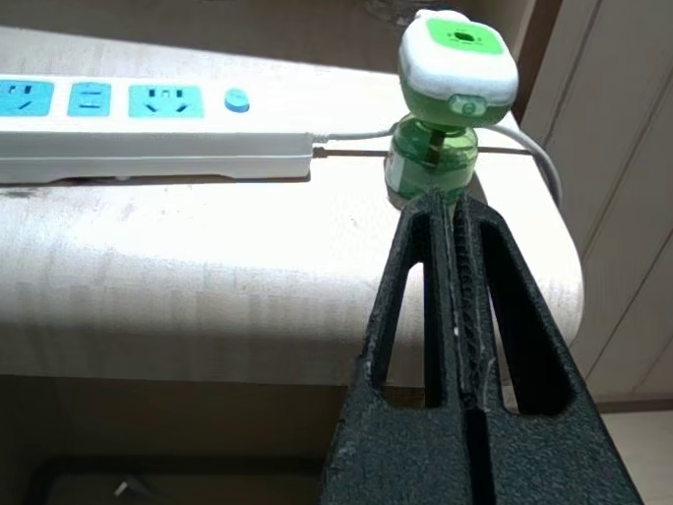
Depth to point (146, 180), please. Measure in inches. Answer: 12.4 inches
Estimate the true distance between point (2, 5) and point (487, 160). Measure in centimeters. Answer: 33.8 centimeters
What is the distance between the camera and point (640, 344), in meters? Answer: 1.033 meters
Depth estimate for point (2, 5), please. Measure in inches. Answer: 17.2 inches
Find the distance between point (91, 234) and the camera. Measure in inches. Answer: 11.4 inches
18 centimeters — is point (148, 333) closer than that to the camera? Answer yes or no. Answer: no
